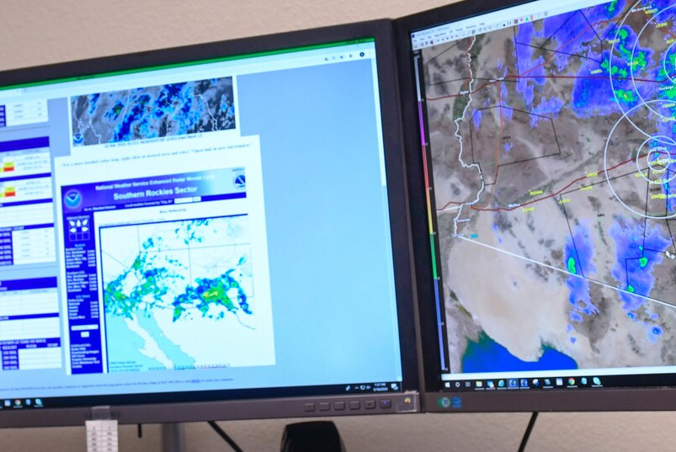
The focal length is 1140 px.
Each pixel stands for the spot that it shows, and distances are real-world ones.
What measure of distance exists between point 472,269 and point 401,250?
3.0 inches

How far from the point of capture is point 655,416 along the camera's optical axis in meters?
1.34

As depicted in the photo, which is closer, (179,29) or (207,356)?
(207,356)

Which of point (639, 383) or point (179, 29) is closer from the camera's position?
point (639, 383)

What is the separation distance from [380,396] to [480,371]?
0.10 m

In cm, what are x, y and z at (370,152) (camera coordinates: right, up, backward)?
(3, 7, -117)

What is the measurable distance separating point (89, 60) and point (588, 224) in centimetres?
56

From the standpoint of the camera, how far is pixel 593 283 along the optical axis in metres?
1.04

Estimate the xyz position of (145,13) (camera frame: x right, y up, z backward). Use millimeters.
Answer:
(-260, 285, -1521)

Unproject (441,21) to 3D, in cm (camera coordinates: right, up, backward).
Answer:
(10, 20, -115)

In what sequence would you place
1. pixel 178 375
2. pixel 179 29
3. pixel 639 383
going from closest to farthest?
pixel 639 383
pixel 178 375
pixel 179 29

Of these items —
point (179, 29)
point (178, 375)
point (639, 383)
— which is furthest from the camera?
point (179, 29)

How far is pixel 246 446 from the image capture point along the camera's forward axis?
1.42m

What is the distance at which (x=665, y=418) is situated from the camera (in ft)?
4.40

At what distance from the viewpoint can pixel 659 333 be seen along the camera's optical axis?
1004 millimetres

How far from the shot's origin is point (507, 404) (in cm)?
108

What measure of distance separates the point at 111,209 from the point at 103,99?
4.8 inches

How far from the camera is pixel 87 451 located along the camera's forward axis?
124cm

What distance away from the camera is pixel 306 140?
3.89 feet

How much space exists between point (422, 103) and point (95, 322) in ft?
1.36

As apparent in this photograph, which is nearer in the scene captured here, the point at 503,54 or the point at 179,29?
the point at 503,54

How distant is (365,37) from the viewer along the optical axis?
3.87ft

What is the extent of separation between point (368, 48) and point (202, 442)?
22.1 inches
